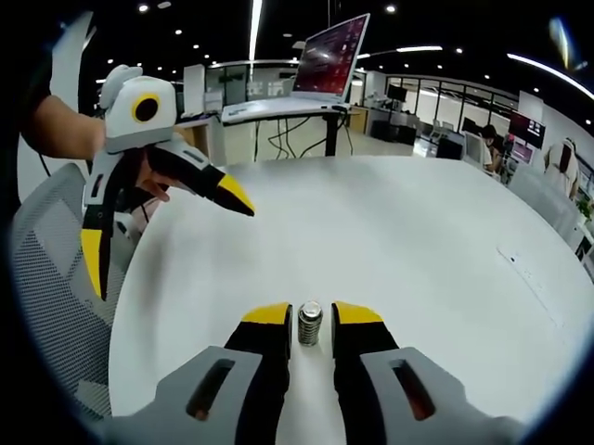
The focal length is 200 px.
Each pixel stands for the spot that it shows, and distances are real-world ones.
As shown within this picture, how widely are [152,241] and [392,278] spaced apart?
32.9 cm

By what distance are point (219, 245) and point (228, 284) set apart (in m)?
0.066

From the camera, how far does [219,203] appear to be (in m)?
0.187

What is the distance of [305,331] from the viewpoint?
0.122 metres

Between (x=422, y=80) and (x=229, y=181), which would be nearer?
(x=229, y=181)

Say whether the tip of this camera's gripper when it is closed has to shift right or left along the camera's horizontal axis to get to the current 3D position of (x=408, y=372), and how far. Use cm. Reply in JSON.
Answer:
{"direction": "right", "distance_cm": 3.1}

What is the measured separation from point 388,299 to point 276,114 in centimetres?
34.6

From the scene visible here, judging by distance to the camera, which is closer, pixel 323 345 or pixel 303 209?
pixel 323 345

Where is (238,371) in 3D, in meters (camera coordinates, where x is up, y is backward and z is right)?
(-0.052, -0.048, -0.022)

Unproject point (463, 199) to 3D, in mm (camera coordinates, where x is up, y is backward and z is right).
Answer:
(48, -384, 409)

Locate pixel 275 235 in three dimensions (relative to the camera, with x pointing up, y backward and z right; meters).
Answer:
(-0.023, -0.255, -0.039)

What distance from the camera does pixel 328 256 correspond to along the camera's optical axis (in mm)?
228

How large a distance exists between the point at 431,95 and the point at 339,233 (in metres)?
6.329

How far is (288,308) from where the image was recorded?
0.100 meters

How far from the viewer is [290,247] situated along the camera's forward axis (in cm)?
23.9

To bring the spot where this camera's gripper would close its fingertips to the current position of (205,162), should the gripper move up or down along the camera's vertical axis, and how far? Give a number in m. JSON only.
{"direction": "up", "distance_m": 0.121}

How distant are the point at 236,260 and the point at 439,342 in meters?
0.238

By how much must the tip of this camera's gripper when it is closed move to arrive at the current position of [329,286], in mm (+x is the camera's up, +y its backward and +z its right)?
(-8, -68, 22)

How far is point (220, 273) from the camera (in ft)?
0.648

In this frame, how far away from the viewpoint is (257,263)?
214 mm

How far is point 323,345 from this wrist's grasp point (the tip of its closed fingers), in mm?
49

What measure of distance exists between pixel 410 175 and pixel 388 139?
14.625ft

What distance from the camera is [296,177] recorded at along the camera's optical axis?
1.357 feet

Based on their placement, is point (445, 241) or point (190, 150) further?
point (445, 241)

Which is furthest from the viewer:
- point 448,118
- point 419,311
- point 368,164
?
point 448,118

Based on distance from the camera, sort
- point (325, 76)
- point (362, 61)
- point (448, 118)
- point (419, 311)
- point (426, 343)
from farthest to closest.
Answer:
1. point (362, 61)
2. point (448, 118)
3. point (325, 76)
4. point (419, 311)
5. point (426, 343)

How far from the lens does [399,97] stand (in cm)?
356.2
